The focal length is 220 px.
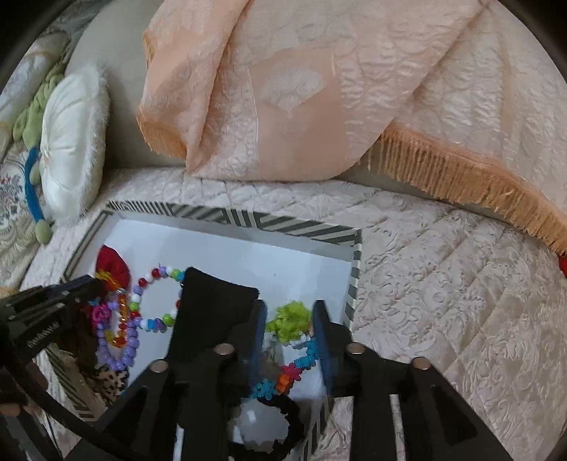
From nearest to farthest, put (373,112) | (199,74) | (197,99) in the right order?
(373,112), (199,74), (197,99)

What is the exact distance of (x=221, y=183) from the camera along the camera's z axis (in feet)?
0.875

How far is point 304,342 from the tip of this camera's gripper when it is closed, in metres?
0.027

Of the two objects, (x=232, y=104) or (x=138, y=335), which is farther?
(x=232, y=104)

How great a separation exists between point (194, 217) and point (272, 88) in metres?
0.148

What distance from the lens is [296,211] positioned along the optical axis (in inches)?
8.46

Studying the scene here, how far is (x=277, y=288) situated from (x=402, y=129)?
0.166 metres

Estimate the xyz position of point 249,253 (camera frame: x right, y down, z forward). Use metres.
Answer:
(-0.030, 0.001, 0.186)

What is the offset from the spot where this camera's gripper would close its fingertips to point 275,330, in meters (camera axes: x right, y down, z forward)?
(-0.008, 0.016, 0.011)

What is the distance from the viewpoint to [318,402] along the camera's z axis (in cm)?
11.4

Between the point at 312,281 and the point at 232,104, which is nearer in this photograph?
the point at 312,281

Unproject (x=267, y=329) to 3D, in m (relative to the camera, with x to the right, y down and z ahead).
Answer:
(-0.012, 0.053, 0.143)

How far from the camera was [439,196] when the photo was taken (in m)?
0.169

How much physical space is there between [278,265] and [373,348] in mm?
97

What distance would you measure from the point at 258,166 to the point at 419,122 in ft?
0.559

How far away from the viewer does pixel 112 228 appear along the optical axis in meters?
0.247

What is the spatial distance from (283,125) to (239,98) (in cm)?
6.8

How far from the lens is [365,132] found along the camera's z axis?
152mm

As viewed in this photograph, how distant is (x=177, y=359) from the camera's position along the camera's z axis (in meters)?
0.114

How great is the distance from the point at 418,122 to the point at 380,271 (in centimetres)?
12.9

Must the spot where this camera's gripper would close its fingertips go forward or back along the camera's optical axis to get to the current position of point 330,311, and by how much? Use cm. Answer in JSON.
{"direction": "forward", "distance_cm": 2.0}

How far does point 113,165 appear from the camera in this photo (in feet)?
1.331

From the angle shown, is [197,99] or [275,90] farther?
[197,99]

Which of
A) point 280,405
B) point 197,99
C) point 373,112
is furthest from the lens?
point 197,99

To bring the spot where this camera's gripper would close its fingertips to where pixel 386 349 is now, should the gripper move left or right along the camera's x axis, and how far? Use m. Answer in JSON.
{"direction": "right", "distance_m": 0.069}

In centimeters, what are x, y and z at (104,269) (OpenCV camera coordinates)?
(-19.7, 1.9, 17.7)

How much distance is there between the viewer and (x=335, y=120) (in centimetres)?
15.7
